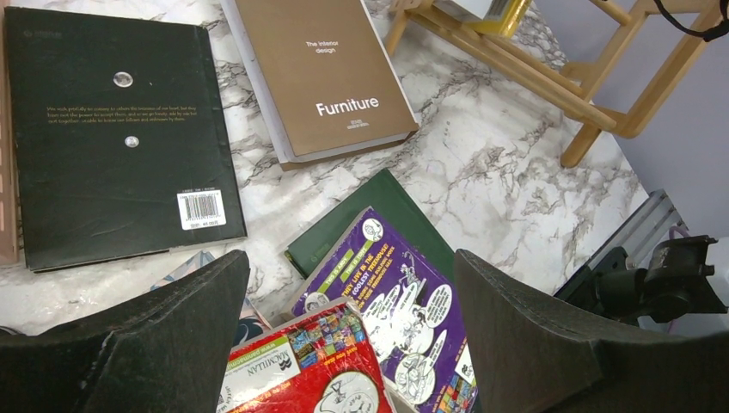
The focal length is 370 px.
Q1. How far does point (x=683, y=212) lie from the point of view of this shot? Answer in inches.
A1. 27.1 in

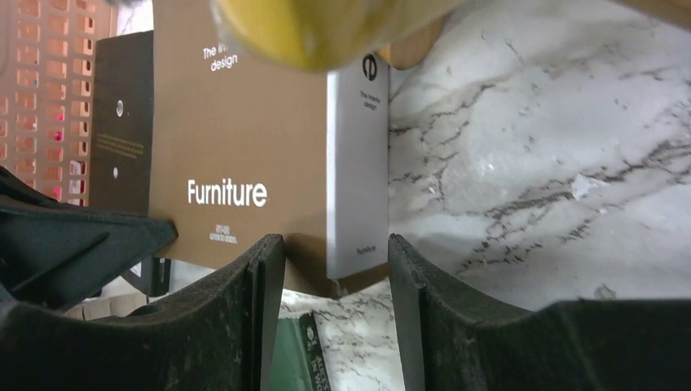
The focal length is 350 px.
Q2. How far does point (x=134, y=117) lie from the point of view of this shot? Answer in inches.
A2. 11.8 in

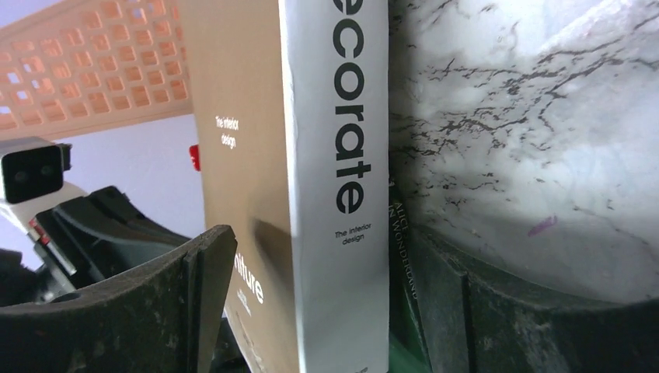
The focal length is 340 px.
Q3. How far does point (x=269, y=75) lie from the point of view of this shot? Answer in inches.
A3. 4.3 in

